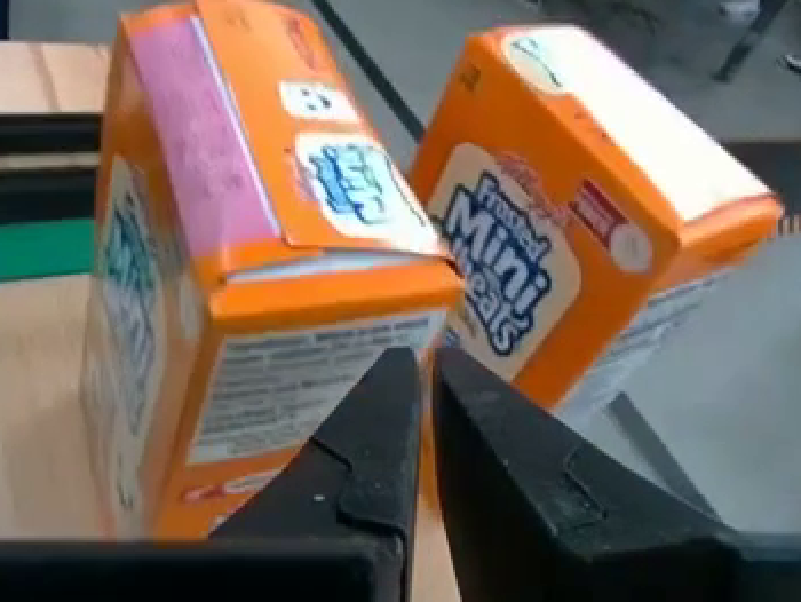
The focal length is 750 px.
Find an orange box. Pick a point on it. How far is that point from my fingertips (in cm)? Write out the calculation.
Where the fingertips would meet: at (446, 393), depth ≈ 10.9 cm
Orange box: at (593, 204), depth ≈ 15.6 cm
Forward = object depth − fingertip depth = 15.6 − 10.9 = 4.7 cm
Right of the fingertips ≈ 3.5 cm
Down from the fingertips ≈ -3.1 cm
Distance = √(forward² + right² + down²) = √(4.7² + 3.5² + (-3.1)²) = 6.6 cm
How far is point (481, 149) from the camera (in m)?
0.180
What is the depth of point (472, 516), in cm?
8.5
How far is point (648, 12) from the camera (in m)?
3.356
